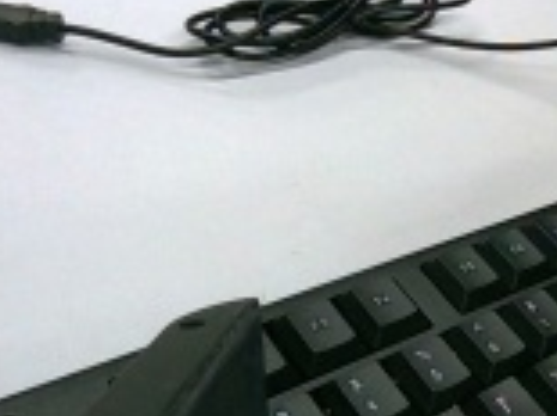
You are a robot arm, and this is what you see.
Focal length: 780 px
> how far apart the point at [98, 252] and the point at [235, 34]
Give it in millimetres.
117
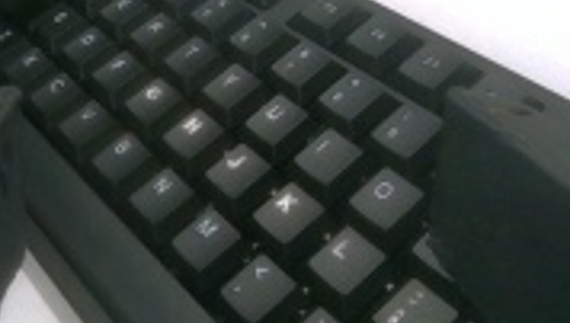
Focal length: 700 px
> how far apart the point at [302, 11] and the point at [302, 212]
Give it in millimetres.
71
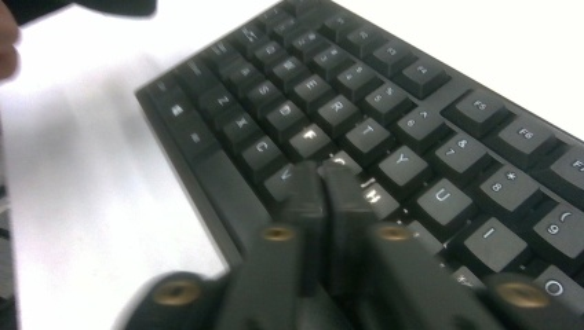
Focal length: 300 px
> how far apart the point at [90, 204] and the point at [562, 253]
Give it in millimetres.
197
